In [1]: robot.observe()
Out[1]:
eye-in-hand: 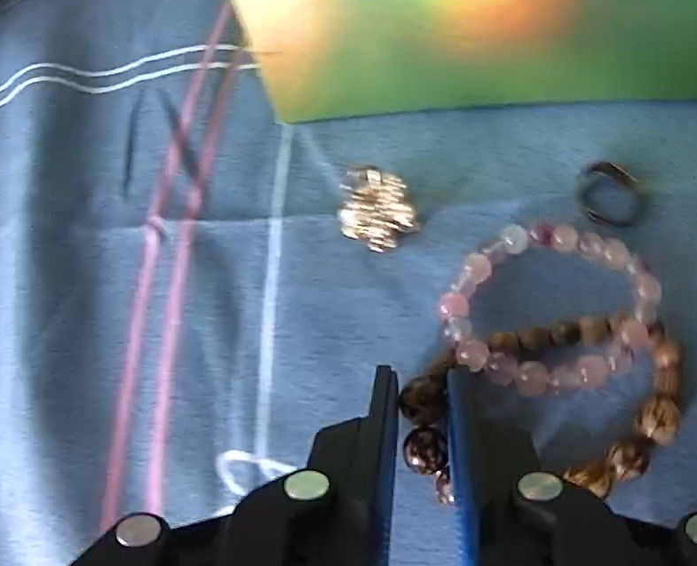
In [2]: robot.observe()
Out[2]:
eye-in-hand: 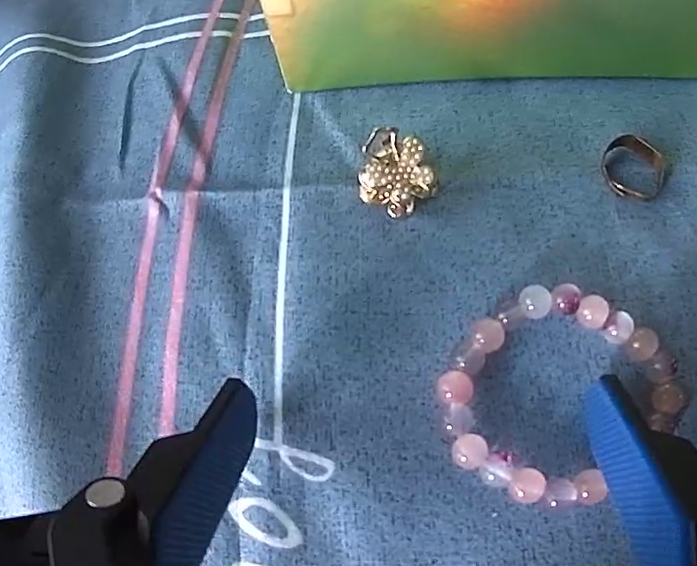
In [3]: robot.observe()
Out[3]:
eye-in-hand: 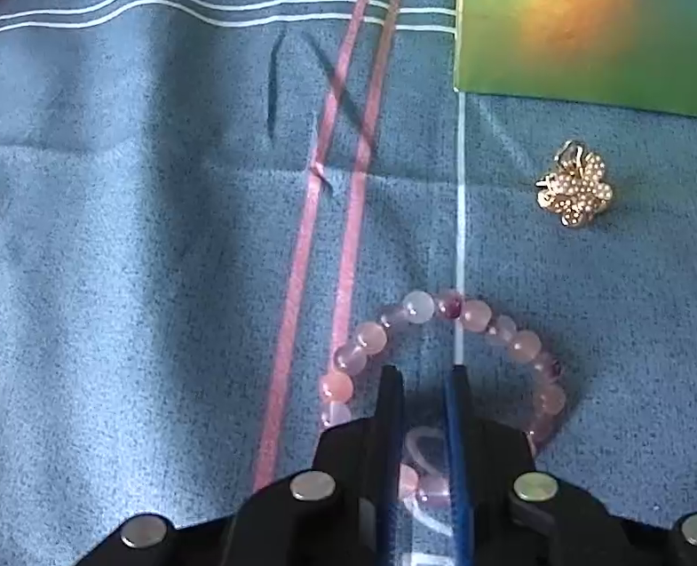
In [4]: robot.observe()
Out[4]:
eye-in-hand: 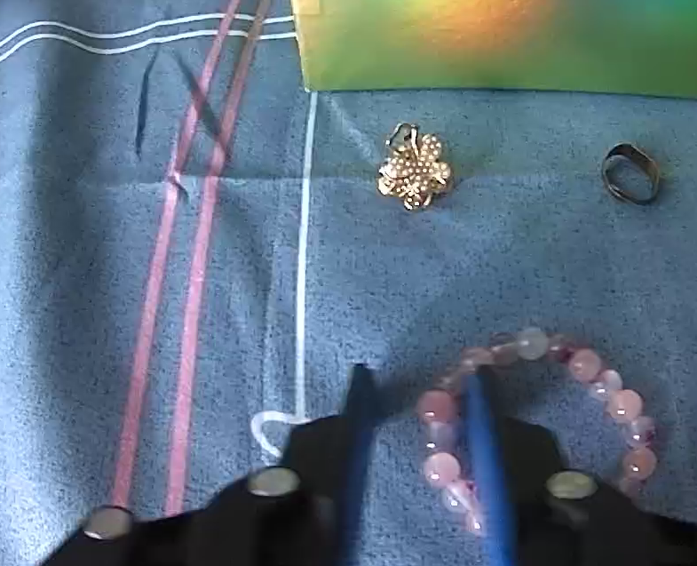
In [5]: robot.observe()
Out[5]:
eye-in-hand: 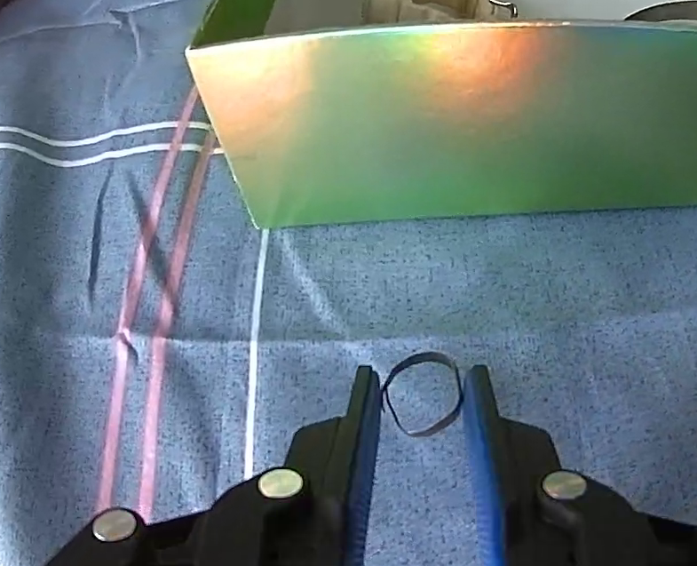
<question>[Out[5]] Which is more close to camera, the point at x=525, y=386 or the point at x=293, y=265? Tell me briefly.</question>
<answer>The point at x=525, y=386 is closer.</answer>
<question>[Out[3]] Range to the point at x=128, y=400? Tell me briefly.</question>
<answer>Its depth is about 13.8 centimeters.</answer>
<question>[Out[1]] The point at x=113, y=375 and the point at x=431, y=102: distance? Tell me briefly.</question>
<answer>About 13.8 centimeters.</answer>
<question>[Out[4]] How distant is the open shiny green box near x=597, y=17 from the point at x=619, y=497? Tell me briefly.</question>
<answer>~14.9 centimeters</answer>
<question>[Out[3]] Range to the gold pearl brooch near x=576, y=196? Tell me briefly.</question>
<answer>14.2 centimeters.</answer>
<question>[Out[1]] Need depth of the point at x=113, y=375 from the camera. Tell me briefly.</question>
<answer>About 15.7 centimeters.</answer>
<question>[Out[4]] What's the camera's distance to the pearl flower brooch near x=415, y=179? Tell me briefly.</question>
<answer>15.3 centimeters, roughly.</answer>
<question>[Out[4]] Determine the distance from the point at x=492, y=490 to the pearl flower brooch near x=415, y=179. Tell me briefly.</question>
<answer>Close to 9.5 centimeters.</answer>
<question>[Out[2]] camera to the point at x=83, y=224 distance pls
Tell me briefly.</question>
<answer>The depth is 17.2 centimeters.</answer>
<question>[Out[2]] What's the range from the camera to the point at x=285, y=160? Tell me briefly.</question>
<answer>The point at x=285, y=160 sits about 17.0 centimeters away.</answer>
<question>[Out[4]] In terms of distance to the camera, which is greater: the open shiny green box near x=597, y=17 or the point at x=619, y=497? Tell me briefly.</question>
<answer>The open shiny green box near x=597, y=17 is the farther one.</answer>
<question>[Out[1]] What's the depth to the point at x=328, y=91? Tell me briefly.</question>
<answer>It's roughly 17.8 centimeters from the lens.</answer>
